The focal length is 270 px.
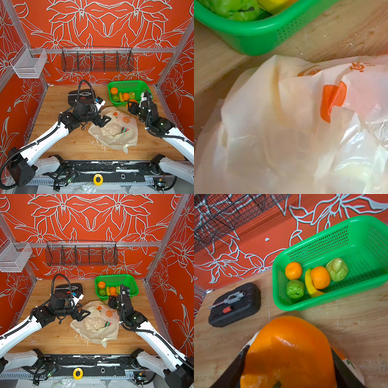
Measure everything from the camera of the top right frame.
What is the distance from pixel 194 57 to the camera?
43.1 cm

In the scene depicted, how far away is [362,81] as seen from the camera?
26.6cm

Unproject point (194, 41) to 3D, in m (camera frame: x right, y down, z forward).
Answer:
(-0.118, -0.071, 0.442)

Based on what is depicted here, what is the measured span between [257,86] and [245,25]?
0.227ft

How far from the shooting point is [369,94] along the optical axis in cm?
26.3

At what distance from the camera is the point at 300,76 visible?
0.969 ft

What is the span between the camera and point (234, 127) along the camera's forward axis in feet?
0.94

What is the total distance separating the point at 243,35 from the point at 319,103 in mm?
119

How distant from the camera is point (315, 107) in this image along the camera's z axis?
265 mm

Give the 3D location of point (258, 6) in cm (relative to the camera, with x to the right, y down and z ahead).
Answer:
(-3.9, -11.7, 41.8)

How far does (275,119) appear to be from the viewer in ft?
0.92

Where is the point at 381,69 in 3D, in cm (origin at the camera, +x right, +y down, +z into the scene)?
(9.0, -2.6, 26.8)

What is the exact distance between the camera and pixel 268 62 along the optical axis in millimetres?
322

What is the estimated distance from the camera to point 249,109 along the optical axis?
0.957ft
